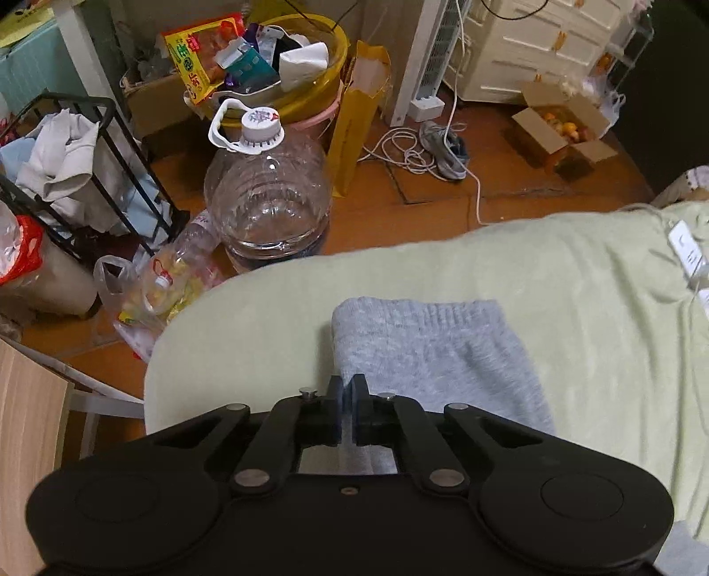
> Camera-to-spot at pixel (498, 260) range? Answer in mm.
291
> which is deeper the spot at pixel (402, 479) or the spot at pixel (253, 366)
spot at pixel (253, 366)
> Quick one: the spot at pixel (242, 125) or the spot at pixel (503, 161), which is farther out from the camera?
spot at pixel (503, 161)
